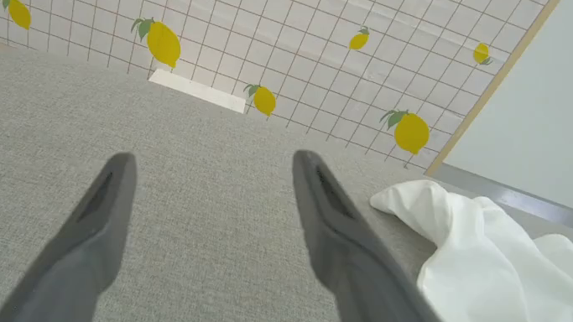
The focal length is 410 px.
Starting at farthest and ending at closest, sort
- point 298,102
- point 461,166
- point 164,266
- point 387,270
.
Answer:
point 461,166 → point 298,102 → point 164,266 → point 387,270

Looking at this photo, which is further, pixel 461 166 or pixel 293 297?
pixel 461 166

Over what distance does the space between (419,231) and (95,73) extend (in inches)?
12.66

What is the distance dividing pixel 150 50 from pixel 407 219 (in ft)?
2.42

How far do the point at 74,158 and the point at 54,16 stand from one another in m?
0.76

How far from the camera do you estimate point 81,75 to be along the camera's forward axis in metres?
0.36

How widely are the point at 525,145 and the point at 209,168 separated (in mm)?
1179

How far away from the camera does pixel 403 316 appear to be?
8.4cm

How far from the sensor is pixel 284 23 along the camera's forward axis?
34.40 inches

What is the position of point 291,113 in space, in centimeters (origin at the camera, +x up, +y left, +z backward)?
(11.3, -1.0, -99.1)

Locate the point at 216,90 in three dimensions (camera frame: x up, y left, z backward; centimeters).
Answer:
(16.5, 16.3, -94.7)

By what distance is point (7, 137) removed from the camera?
26.6 cm

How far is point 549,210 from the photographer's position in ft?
4.56

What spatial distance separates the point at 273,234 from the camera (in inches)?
11.54

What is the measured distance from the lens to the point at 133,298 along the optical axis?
214 mm

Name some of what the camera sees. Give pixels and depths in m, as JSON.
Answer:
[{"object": "garment", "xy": [535, 319], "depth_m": 0.327}]

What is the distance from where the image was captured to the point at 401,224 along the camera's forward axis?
1.198ft

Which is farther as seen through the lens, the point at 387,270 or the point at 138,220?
the point at 138,220
